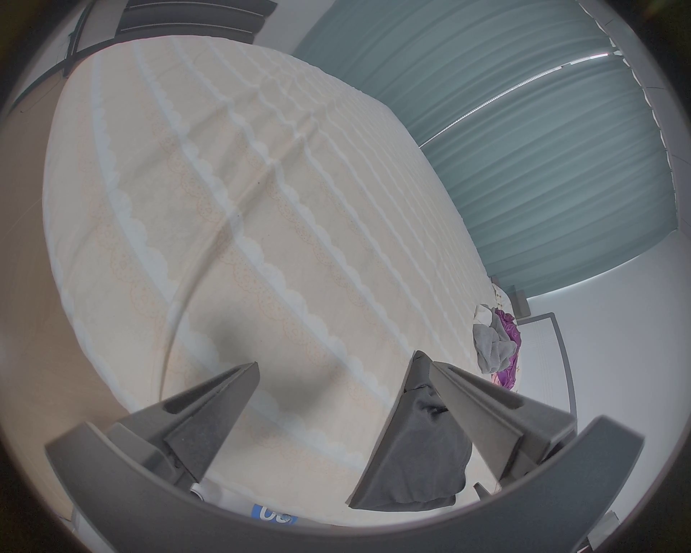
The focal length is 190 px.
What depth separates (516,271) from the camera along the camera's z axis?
134.6cm

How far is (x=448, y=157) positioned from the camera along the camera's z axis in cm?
117.2

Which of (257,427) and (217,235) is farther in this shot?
(217,235)

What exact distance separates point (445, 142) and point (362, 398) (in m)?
1.660

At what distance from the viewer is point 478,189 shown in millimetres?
1183

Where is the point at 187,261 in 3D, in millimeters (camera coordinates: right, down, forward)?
(-110, -11, 106)

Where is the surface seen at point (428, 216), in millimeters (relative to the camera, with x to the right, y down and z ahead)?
(241, -174, 497)

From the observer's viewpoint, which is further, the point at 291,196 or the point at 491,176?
the point at 491,176

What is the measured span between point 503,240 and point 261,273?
184.4 cm

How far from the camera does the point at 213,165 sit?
0.135 m

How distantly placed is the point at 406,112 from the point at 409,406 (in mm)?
1753

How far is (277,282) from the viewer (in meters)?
0.152

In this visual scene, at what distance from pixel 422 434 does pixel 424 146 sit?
1.681m

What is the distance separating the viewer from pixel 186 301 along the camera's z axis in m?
0.100

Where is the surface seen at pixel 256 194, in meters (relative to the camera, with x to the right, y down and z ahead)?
(-0.084, -0.078, 0.159)

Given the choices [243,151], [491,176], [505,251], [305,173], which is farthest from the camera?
[505,251]

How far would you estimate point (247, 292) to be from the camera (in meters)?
0.133

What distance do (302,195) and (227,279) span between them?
0.414 ft

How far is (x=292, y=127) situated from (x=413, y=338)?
35.6cm

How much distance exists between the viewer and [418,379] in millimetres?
217

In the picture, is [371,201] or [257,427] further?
[371,201]

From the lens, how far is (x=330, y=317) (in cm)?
17.7

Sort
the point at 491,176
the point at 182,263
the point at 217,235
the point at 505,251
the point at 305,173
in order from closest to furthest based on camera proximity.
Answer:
the point at 182,263 → the point at 217,235 → the point at 305,173 → the point at 491,176 → the point at 505,251
